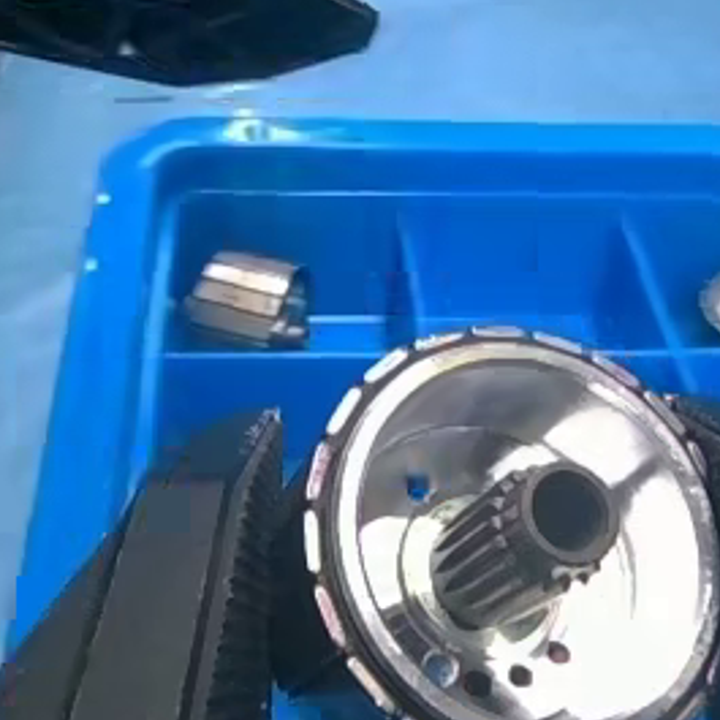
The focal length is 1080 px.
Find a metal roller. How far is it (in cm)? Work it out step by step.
Location: (501, 558)
Endpoints: (278, 563), (718, 563)
Size in the image = 718 - 278 = 440 px
Real size ≈ 3.5 cm
Distance from the camera = focal length × real size / size in the image = 1080 × 3.5 / 440 = 8.6 cm
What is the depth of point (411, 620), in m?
0.086
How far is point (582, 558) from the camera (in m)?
0.080
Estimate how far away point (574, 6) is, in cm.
46.0
